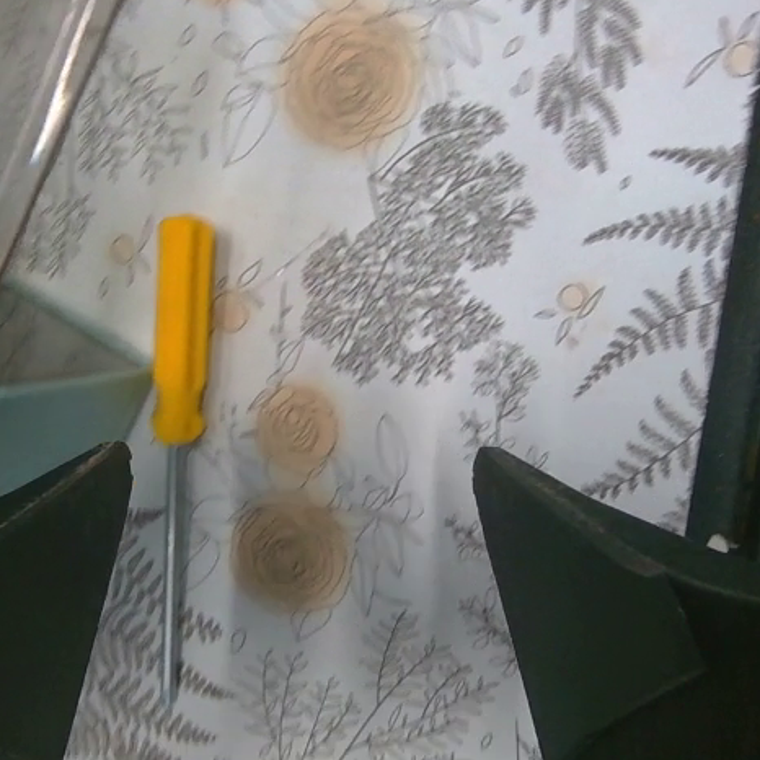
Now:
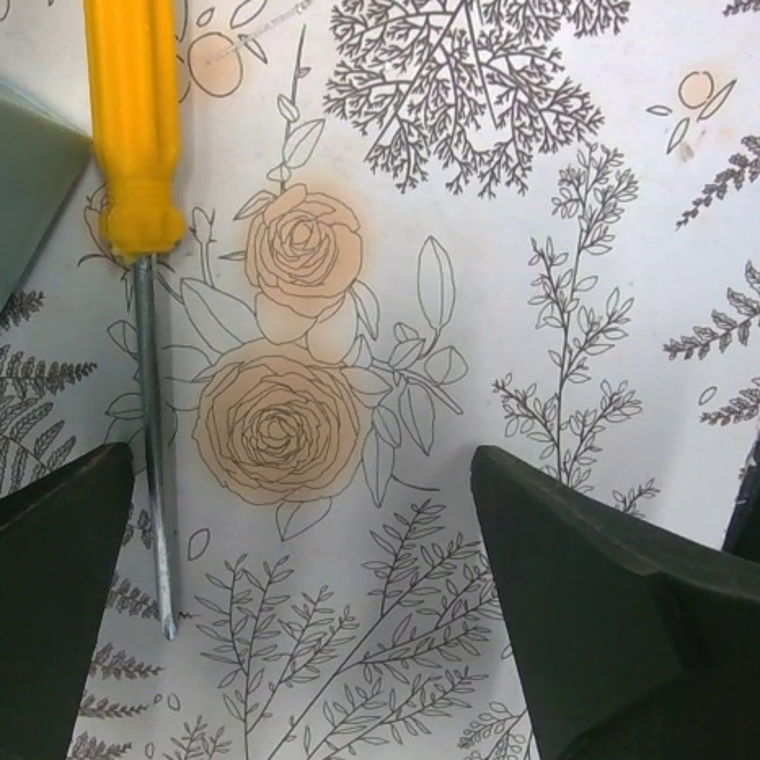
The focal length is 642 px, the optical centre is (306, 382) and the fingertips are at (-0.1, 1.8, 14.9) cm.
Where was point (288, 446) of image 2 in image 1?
[296, 568]
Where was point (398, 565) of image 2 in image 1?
[387, 662]
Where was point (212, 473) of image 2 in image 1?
[244, 589]
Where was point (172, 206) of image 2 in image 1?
[200, 409]
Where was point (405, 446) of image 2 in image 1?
[382, 568]
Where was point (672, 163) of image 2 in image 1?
[562, 351]
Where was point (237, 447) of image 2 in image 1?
[260, 569]
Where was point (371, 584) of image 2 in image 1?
[367, 677]
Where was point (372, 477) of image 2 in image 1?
[359, 592]
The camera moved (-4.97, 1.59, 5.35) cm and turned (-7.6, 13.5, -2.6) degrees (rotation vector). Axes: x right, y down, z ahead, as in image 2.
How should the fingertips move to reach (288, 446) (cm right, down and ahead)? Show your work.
Match in image 1: (296, 568)
Lens distortion: small
Without the rotation = (296, 568) rotated by (7.6, -13.5, 2.6) degrees = (137, 479)
Parallax in x = 137 - 288 = -151 px
Pixels from centre = 137 - 306 = -169 px
Depth = (focal length * move right - pixels from centre * move ahead) / parallax = (642 * (-4.97) - (-169) * 5.35) / (-151) = (-3190.74 - (-904.15)) / (-151) = -2286.59 / (-151) = 15.1 cm
Right of the camera = (x - centre x) * depth / focal length = (288 - 306) * 15.1 / 642 = -0.4 cm
Down from the camera = (y - centre y) * depth / focal length = (446 - 382) * 15.1 / 642 = 1.5 cm
Offset = (right, down, depth) - fingertips = (-0.4, 1.5, 15.1) - (-0.1, 1.8, 14.9) = (-0.3, -0.3, 0.2) cm
Between the fingers? yes
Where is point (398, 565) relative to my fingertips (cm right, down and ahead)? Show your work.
Match in image 1: (387, 662)
Lens distortion: small
Without the rotation = (387, 662) rotated by (7.6, -13.5, 2.6) degrees = (224, 565)
Parallax in x = 224 - 398 = -174 px
Pixels from centre = 224 - 306 = -82 px
Depth = (focal length * move right - pixels from centre * move ahead) / parallax = (642 * (-4.97) - (-82) * 5.35) / (-174) = (-3190.74 - (-438.7)) / (-174) = -2752.04 / (-174) = 15.8 cm
Right of the camera = (x - centre x) * depth / focal length = (398 - 306) * 15.8 / 642 = 2.3 cm
Down from the camera = (y - centre y) * depth / focal length = (565 - 382) * 15.8 / 642 = 4.5 cm
Offset = (right, down, depth) - fingertips = (2.3, 4.5, 15.8) - (-0.1, 1.8, 14.9) = (2.4, 2.7, 0.9) cm
Between the fingers? no
